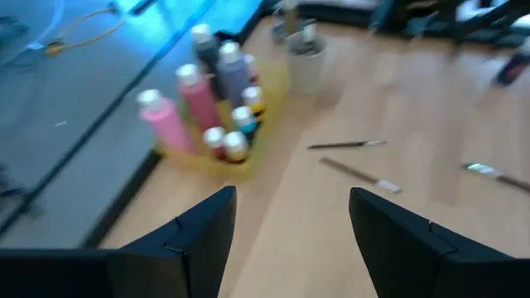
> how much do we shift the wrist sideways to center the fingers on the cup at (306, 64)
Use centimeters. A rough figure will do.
My estimate is 6 cm to the right.
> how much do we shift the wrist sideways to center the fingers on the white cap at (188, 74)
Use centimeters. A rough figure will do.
My estimate is 13 cm to the left.
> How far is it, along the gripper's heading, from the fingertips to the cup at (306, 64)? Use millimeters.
435 mm more.
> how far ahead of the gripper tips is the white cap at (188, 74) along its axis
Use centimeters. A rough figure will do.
Looks like 33 cm.
